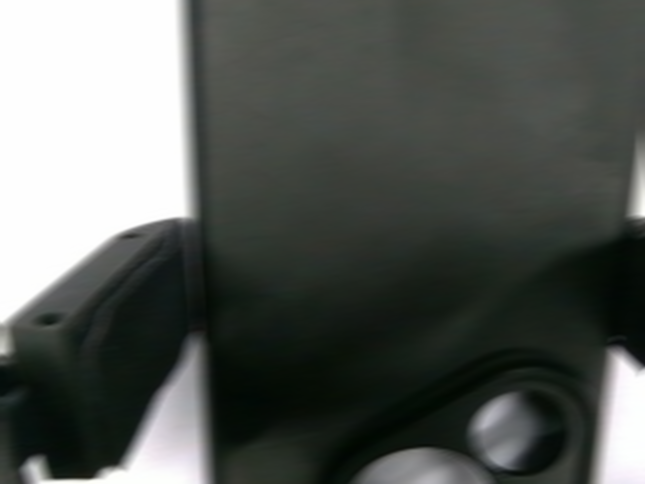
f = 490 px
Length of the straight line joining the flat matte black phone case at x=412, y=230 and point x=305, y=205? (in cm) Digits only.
1.7
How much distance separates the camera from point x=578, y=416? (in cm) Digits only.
8.2
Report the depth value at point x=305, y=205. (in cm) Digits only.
7.9
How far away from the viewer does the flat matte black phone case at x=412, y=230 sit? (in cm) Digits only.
7.8
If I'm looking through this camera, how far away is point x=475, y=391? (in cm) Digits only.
8.1
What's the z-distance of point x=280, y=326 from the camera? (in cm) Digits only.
8.3
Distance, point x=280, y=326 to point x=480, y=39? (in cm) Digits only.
5.5
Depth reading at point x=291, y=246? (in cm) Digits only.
8.0
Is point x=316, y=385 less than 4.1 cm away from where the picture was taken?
Nope
